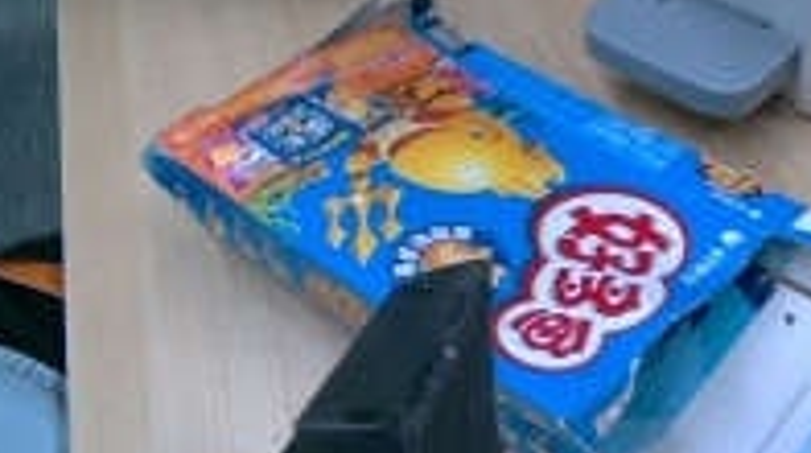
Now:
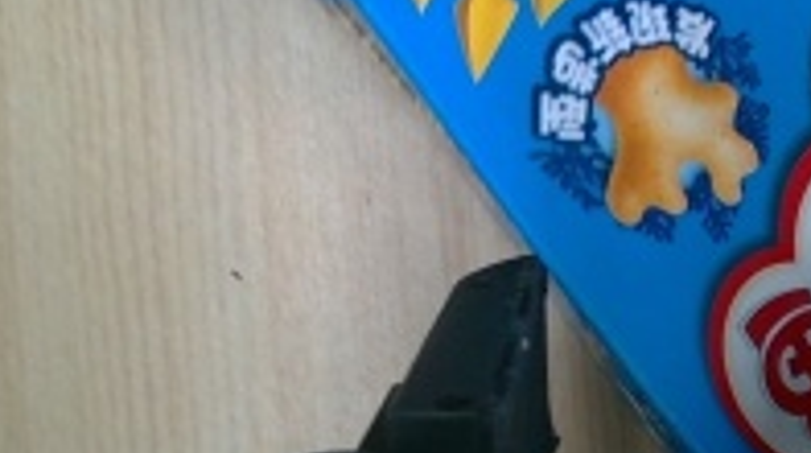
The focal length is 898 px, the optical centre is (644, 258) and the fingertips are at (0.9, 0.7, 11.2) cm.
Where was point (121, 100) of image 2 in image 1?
[210, 373]
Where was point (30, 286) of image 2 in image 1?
out of view
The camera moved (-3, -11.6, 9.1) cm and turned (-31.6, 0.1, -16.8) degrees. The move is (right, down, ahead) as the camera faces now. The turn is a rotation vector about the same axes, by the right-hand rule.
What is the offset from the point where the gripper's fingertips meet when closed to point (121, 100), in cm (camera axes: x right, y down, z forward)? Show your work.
In image 1: (210, 373)
Lens distortion: small
Without the rotation = (210, 373) rotated by (31.6, -0.1, 16.8) degrees = (214, -298)
Shift in y = -298 - 100 = -398 px
Pixels from centre = -298 - 258 = -556 px
Depth = (focal length · move down - pixels from centre · move ahead) / shift = (898 · (-11.6) - (-556) · 9.1) / (-398) = (-10416.8 - (-5059.6)) / (-398) = -5357.2 / (-398) = 13.5 cm
Right of the camera = (x - centre x) · depth / focal length = (121 - 644) · 13.5 / 898 = -7.9 cm
Down from the camera = (y - centre y) · depth / focal length = (100 - 258) · 13.5 / 898 = -2.4 cm
From the fingertips = (right, down, depth) - fingertips = (-7.9, -2.4, 13.5) - (0.9, 0.7, 11.2) = (-8.8, -3.1, 2.3) cm
Between the fingers? no
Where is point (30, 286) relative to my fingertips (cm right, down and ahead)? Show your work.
In image 1: out of view, so can't triangulate
Depth ≈ 13.1 cm
Right of the camera = (x - centre x) · depth / focal length = (30 - 644) · 13.1 / 898 = -9.0 cm
Down from the camera = (y - centre y) · depth / focal length = (286 - 258) · 13.1 / 898 = 0.4 cm
From the fingertips = (right, down, depth) - fingertips = (-9.0, 0.4, 13.1) - (0.9, 0.7, 11.2) = (-9.9, -0.3, 1.9) cm
Between the fingers? no
